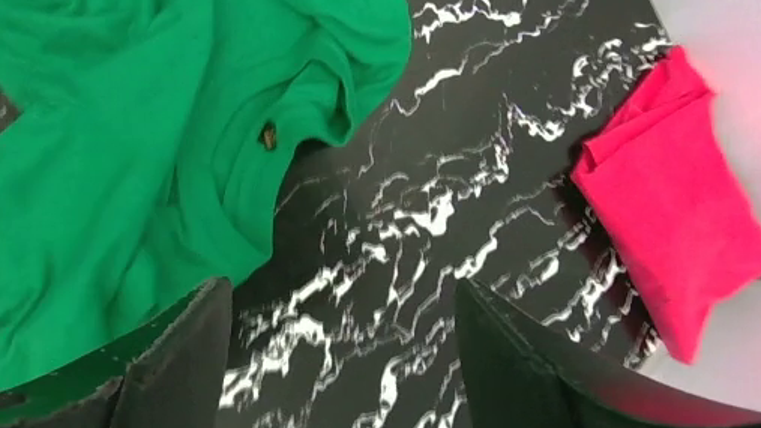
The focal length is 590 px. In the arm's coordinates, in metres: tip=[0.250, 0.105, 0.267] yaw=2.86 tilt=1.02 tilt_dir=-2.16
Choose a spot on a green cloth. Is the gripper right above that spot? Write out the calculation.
Green cloth: at (167, 3)
Going straight down, the gripper lands at: (174, 271)
Gap right in the image ≈ -0.008 m
Gap up in the image ≈ 0.167 m
Image right, in the arm's axes = (cos(yaw), sin(yaw)) = (cos(2.86), sin(2.86)) = (-0.961, 0.278)
Image up, in the arm's axes = (-sin(yaw), cos(yaw)) = (-0.278, -0.961)
Move = gap right × image right + gap up × image up = -0.008 × (-0.961, 0.278) + 0.167 × (-0.278, -0.961) = (-0.039, -0.163) m
New position = tip + move = (0.250, 0.105) + (-0.039, -0.163) = (0.211, -0.058) m
Distance to move = √((-0.039)² + (-0.163)²) = 0.168 m
Lined up (within 0.02 m)? 0.168 ≥ 0.02, so no
